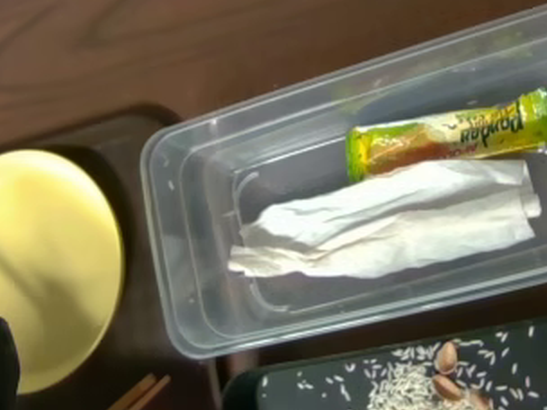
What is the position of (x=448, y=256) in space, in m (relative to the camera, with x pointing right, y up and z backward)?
(0.110, -0.032, -0.363)

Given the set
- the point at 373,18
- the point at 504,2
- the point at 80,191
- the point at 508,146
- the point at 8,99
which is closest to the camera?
the point at 508,146

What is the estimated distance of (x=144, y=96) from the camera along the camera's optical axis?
1.530ft

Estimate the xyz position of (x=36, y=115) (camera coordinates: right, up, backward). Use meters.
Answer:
(-0.200, 0.076, -0.497)

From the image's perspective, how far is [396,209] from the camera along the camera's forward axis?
367 mm

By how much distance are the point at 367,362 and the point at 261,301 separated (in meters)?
0.083

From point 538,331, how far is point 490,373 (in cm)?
4.0

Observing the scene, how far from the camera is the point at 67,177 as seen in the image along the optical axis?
0.471 meters

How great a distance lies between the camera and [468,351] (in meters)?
0.373

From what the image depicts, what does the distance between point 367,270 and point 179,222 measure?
12.4 cm

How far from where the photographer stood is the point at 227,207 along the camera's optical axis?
42.5 centimetres

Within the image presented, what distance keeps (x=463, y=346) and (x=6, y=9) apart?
47.1 centimetres

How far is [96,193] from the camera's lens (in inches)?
17.82

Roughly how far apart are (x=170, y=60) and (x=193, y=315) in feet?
0.682

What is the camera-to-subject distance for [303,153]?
412 millimetres

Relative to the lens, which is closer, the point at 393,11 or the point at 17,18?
the point at 393,11

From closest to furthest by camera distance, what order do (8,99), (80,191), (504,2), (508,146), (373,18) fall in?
(508,146) → (504,2) → (373,18) → (80,191) → (8,99)

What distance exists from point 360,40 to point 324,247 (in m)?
0.153

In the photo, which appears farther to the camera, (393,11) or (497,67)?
(393,11)

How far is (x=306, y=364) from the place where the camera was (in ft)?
1.329

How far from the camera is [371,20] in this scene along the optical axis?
41.4cm

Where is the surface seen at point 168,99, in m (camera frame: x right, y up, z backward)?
(-0.082, 0.083, -0.459)

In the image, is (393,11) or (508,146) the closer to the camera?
(508,146)
